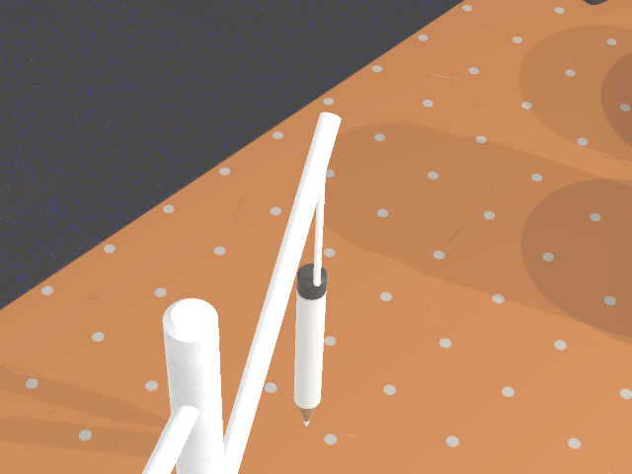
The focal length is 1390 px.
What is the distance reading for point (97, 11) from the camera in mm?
1834

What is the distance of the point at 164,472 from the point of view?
31.4cm

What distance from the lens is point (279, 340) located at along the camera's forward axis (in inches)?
24.01

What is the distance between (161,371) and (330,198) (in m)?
0.126

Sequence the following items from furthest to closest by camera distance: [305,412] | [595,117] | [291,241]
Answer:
[595,117]
[305,412]
[291,241]

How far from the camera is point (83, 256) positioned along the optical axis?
0.638m

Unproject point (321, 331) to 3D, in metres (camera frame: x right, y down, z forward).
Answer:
(0.002, 0.034, 0.497)

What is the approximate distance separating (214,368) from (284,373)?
0.912ft

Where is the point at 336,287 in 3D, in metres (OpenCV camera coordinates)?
(0.009, 0.023, 0.630)

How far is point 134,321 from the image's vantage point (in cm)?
61.4

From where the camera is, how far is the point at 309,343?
0.499 meters

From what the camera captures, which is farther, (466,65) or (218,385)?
(466,65)

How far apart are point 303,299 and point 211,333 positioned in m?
0.172

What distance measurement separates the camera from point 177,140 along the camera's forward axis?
1681 mm

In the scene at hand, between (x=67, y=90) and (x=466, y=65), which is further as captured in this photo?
(x=67, y=90)

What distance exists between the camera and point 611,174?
68.2 cm

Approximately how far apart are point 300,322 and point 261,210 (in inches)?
6.86

